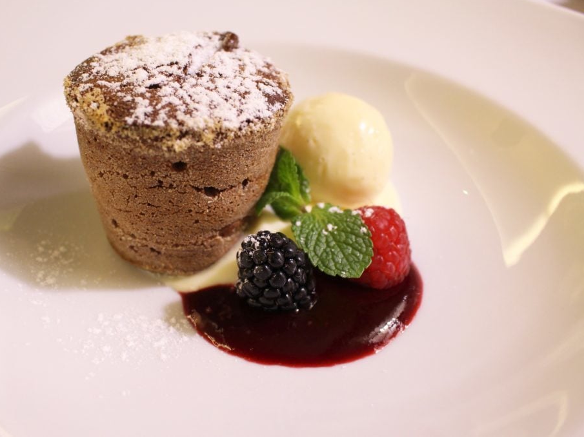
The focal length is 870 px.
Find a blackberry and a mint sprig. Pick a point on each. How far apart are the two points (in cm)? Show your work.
Blackberry: pixel (275, 273), depth ≈ 24.1 cm
Mint sprig: pixel (318, 223), depth ≈ 25.9 cm
Offset in the image plane ≈ 1.9 cm
Depth offset = 25.9 - 24.1 = 1.8 cm
Total distance = √(offset in the image plane² + depth offset²) = √(1.9² + 1.8²) = 2.6 cm
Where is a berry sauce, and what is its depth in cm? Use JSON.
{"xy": [308, 330], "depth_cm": 24.5}
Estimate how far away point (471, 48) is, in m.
0.32
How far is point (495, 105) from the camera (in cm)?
29.6
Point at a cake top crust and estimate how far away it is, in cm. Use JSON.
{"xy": [177, 83], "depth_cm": 23.3}
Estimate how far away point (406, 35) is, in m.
0.32
